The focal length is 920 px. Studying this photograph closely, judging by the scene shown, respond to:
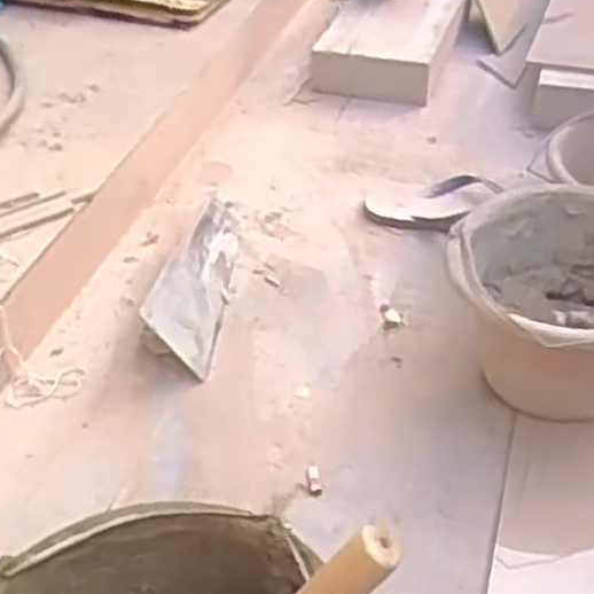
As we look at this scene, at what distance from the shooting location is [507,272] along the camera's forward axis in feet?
3.293

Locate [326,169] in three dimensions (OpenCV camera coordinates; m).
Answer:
(0.041, -0.179, 1.305)

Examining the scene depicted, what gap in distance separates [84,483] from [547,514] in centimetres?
50.4

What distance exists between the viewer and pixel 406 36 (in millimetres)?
1486

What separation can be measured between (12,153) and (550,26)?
89.7 centimetres

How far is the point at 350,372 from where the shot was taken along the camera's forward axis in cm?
102.4

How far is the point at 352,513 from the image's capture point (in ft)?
2.877

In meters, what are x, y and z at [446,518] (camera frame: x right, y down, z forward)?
(0.146, 0.217, 0.886)

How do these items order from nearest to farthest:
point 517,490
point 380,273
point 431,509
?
point 431,509 < point 517,490 < point 380,273

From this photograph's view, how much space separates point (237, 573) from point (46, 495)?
0.311m

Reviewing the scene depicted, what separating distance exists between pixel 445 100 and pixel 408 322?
1.680 ft

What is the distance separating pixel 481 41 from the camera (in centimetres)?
158.2

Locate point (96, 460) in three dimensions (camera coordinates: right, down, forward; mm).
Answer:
(-204, 167, 930)

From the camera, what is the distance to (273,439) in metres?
0.953

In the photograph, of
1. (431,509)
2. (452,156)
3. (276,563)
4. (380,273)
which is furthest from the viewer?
(452,156)

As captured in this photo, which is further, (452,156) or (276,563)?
(452,156)

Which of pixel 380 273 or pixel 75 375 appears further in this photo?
pixel 380 273

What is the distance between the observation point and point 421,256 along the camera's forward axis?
115.4 centimetres

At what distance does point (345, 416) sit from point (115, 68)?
2.190 feet

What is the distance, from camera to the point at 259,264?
1.163 metres

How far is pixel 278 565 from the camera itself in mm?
640

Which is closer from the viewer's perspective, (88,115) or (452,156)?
(88,115)

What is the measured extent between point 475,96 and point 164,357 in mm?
736
